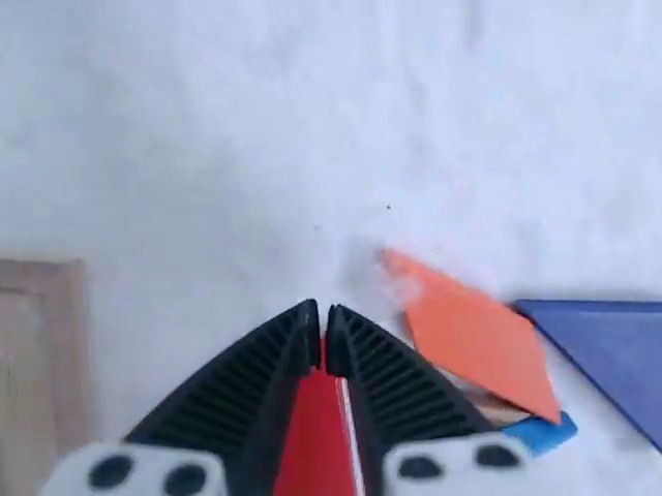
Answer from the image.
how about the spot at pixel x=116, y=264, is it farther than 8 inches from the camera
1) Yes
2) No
2
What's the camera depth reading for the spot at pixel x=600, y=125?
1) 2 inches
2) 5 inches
2
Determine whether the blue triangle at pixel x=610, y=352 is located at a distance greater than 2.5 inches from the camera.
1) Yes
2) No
1
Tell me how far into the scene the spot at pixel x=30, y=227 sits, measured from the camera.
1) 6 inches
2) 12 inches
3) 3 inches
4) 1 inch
1
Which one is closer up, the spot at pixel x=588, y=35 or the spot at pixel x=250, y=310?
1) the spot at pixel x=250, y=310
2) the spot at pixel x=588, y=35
2
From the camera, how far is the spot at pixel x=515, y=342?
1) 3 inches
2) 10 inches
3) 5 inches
3
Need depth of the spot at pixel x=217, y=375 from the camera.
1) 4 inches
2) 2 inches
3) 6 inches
1
